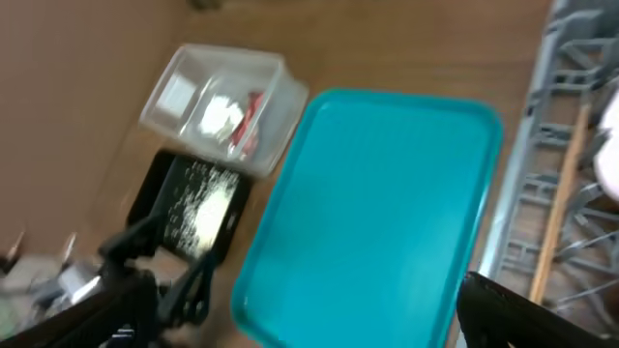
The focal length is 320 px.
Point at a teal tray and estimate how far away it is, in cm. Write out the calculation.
Pixel: (376, 202)
Edge pixels: (271, 197), (470, 252)
Size in pixels = √((470 − 271)² + (252 − 197)²) = 206 px
True size ≈ 30.5 cm
Distance from the camera = focal length × true size ÷ size in pixels = 320 × 30.5 ÷ 206 = 47.4 cm
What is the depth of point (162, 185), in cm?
69.9
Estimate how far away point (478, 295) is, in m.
0.084
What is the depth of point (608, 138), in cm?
30.1
